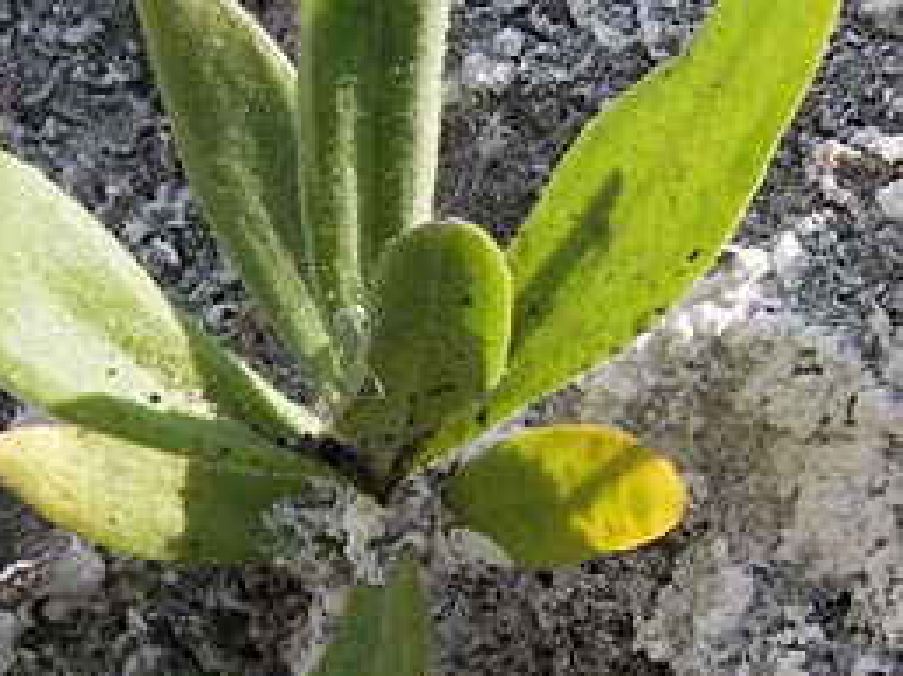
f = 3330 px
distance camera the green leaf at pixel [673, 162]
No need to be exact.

33 centimetres

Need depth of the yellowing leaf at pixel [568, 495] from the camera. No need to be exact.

33 centimetres

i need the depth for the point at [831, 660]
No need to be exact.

35 centimetres

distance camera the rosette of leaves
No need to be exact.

35 centimetres

